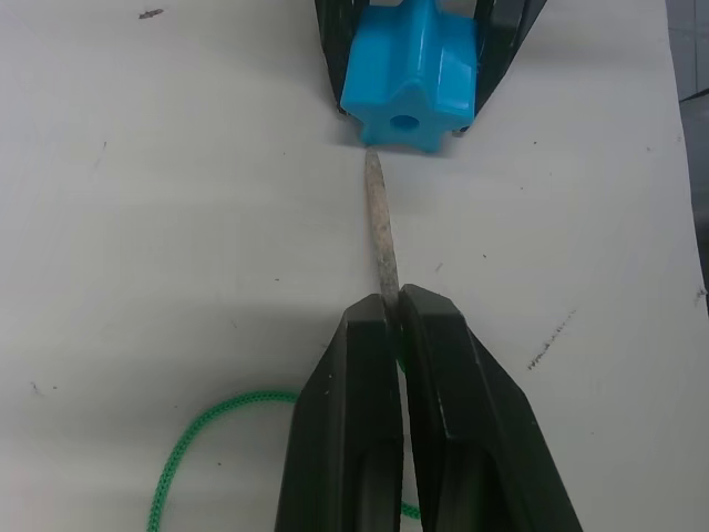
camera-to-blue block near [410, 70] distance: 10.1 cm
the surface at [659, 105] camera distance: 13.5 cm
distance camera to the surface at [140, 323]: 11.6 cm
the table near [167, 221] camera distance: 12.3 cm
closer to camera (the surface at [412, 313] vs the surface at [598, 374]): the surface at [412, 313]
